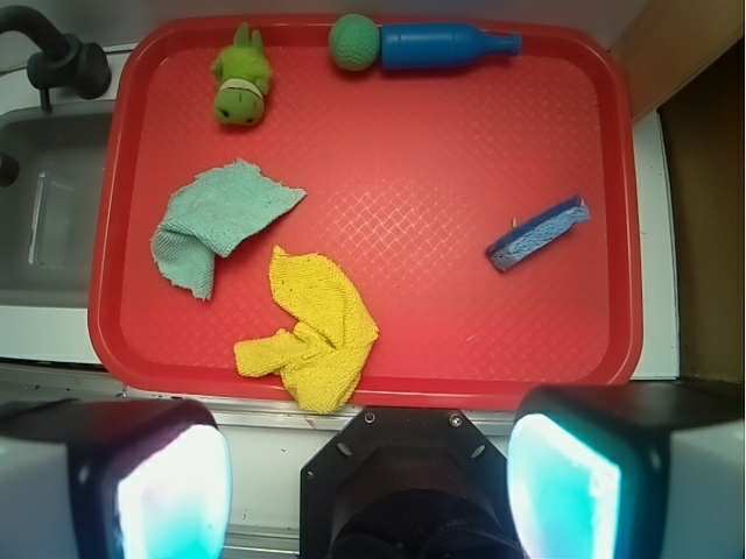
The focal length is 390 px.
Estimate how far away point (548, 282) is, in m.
0.28
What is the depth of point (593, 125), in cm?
29.1
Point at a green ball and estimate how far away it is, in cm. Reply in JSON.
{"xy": [353, 43], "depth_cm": 27.6}
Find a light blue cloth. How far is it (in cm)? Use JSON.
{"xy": [209, 220], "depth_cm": 26.6}
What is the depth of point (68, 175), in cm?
30.9
